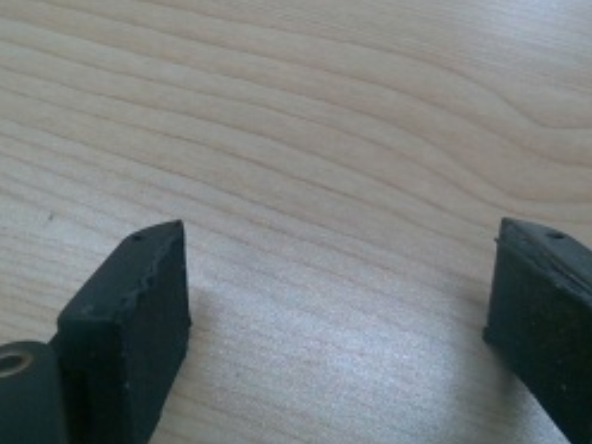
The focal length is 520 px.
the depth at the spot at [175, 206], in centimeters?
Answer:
12.4
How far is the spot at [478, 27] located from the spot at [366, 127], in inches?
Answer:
2.1
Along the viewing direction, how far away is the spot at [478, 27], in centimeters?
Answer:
15.4
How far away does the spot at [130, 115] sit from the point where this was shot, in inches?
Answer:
5.5
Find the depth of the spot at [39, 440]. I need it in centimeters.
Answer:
5.0
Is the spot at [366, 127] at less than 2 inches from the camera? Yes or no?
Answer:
No.
